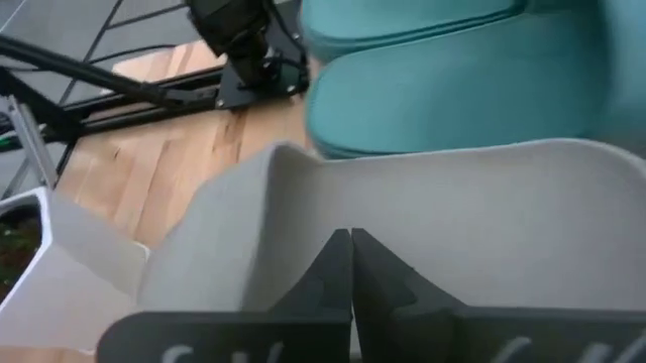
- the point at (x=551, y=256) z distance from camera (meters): 0.124
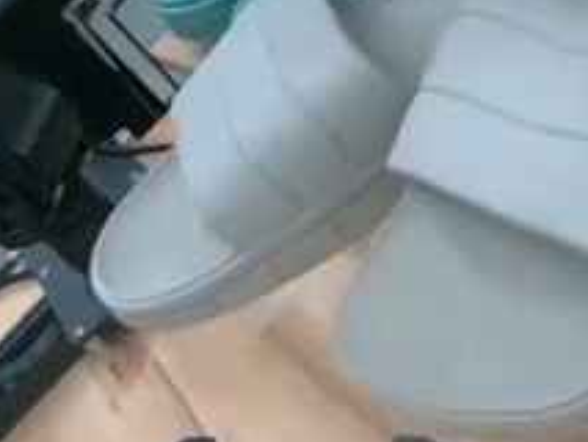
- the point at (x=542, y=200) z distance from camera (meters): 0.217
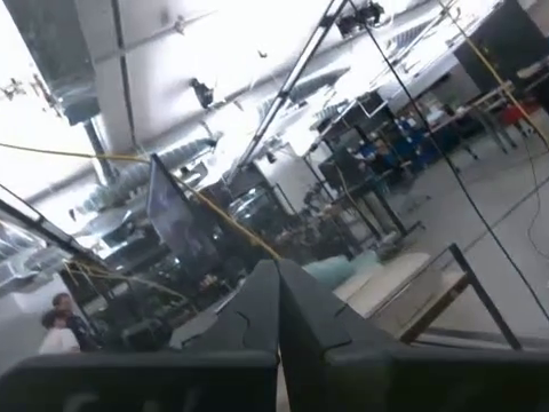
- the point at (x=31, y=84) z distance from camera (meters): 2.810
